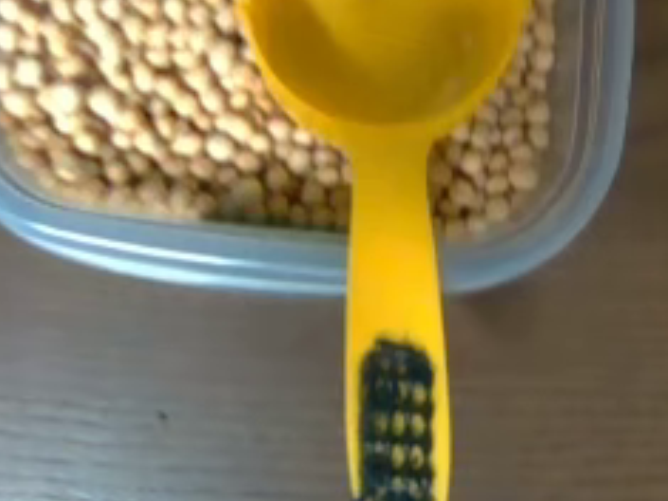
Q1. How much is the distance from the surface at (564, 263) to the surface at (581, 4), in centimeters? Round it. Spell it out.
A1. nine centimetres

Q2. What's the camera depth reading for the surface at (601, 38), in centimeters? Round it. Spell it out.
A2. twenty-one centimetres

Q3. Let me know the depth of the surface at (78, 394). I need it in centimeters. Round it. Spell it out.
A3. twenty-eight centimetres

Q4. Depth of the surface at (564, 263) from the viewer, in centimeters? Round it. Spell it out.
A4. twenty-eight centimetres

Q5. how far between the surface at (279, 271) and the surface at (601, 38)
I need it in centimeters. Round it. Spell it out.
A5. nine centimetres

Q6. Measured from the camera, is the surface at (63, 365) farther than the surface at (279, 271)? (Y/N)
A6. Y

